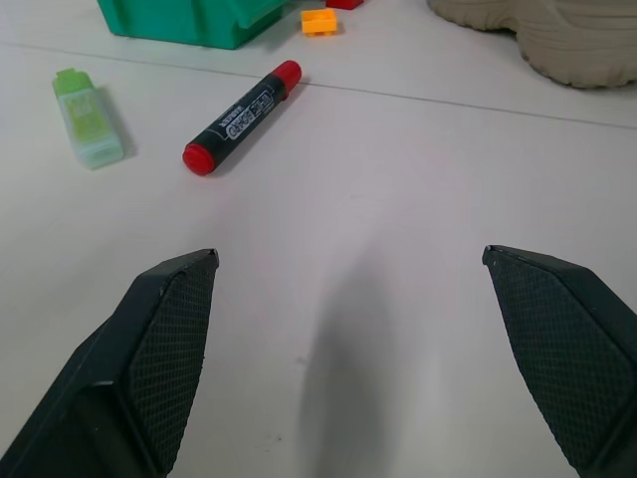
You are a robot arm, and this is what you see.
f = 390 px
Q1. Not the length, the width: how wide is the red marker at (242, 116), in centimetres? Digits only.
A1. 1.9

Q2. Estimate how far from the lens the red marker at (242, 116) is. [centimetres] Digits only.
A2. 23.7

